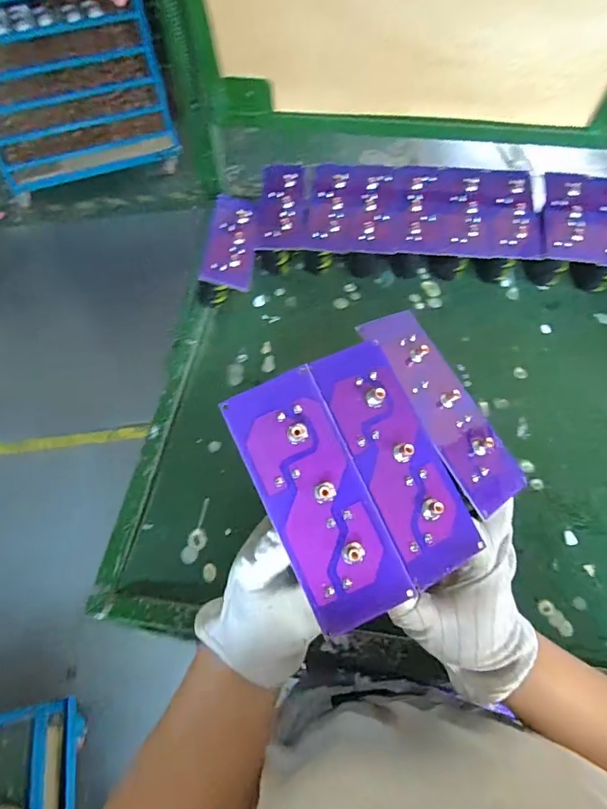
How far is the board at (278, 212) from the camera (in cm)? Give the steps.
Edges: (278, 164), (278, 250)
Physical size ≈ 10.4 cm
Size in the image = 250 - 164 = 86 px
Focal length ≈ 450 px
Depth = focal length × physical size / size in the image = 450 × 10.4 / 86 = 54.4 cm
